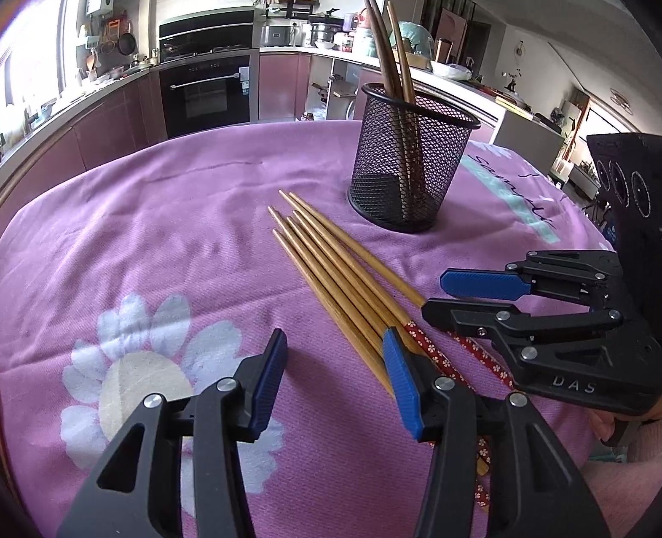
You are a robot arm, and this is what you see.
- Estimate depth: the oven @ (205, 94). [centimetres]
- Approx. 153.2cm.
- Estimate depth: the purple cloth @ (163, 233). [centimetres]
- Approx. 16.0cm.
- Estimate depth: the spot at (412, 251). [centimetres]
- Approx. 17.6cm.
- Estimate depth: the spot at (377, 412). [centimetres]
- Approx. 10.6cm.
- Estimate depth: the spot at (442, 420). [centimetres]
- Approx. 6.1cm.
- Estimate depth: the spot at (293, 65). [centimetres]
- Approx. 163.0cm.
